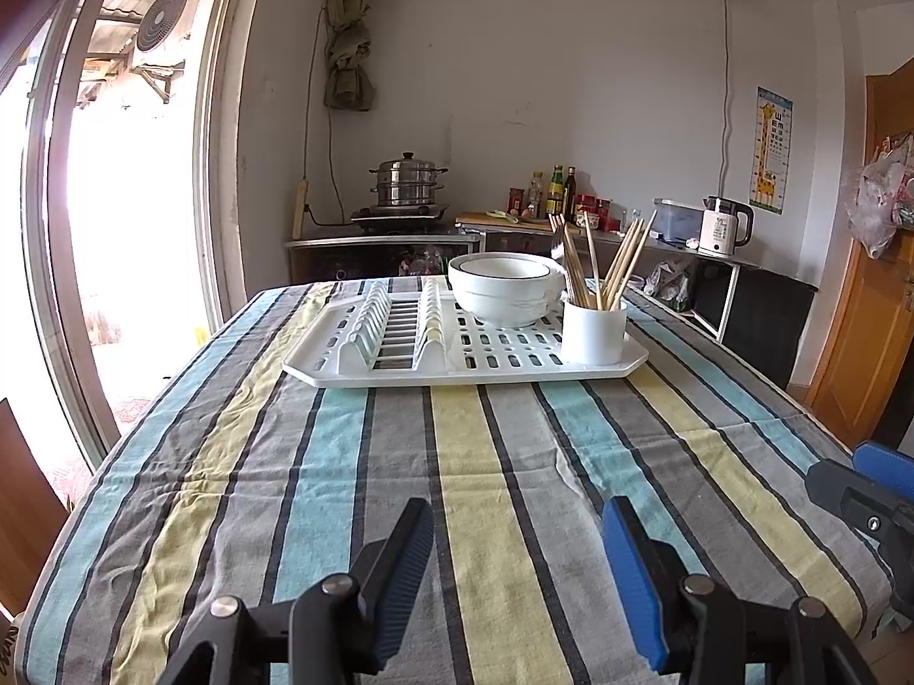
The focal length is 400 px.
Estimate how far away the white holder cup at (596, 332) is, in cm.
42.0
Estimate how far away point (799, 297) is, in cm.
164.5
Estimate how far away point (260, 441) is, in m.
0.277
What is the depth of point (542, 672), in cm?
15.4
